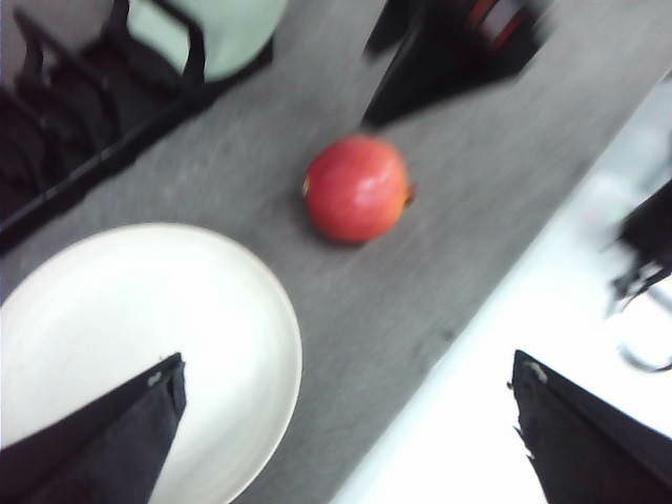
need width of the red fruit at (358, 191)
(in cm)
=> Somewhere near 8.0 centimetres.
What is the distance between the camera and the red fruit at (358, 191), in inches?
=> 13.7 inches.
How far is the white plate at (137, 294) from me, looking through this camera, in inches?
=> I'd estimate 13.8 inches.
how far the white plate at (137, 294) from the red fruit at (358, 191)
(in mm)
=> Best guess: 178 millimetres.
